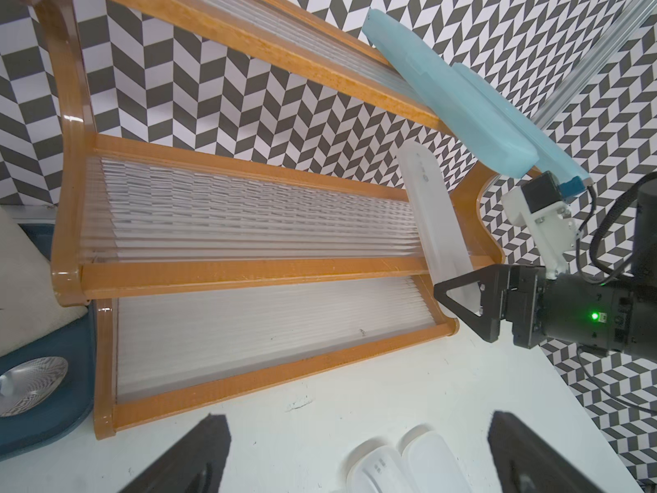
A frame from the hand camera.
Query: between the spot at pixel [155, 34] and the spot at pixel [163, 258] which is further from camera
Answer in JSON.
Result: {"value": "spot at pixel [155, 34]"}
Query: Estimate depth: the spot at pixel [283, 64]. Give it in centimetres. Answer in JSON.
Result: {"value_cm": 15.4}
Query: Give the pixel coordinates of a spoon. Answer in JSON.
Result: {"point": [26, 384]}
